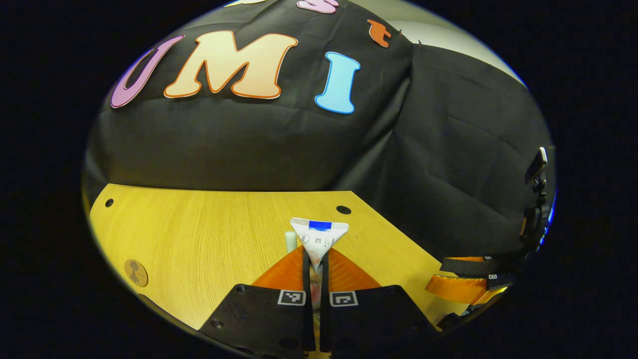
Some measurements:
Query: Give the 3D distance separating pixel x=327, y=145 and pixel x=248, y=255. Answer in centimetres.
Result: Around 49.3 cm.
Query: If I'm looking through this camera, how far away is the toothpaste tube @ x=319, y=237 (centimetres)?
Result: The depth is 13.0 cm.
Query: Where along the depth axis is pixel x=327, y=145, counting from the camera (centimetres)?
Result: Pixel x=327, y=145 sits about 59.6 cm away.
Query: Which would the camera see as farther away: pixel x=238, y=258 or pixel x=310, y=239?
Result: It's pixel x=238, y=258.
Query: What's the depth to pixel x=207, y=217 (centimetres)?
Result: It's about 34.3 cm away.
